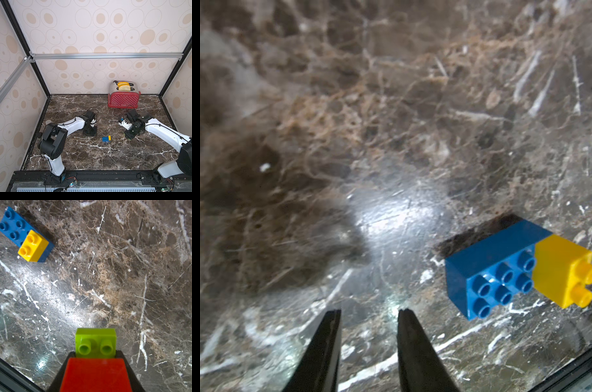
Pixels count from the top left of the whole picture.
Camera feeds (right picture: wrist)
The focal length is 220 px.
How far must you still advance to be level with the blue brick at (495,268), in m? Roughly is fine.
about 0.03 metres

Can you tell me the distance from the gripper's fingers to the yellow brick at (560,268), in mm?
about 107 millimetres

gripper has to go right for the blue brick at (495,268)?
yes

